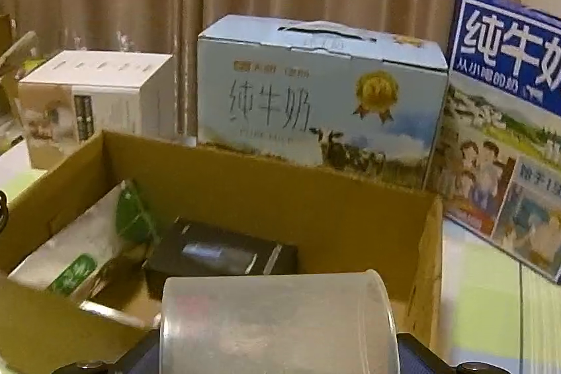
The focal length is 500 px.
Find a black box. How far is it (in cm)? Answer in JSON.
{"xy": [223, 259], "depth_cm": 45.5}
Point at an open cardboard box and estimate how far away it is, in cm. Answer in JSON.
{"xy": [18, 302], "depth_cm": 30.5}
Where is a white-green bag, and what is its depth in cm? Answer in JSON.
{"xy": [71, 269], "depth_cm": 40.1}
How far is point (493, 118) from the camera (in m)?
0.517
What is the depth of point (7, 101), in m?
1.118
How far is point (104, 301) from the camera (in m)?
0.454
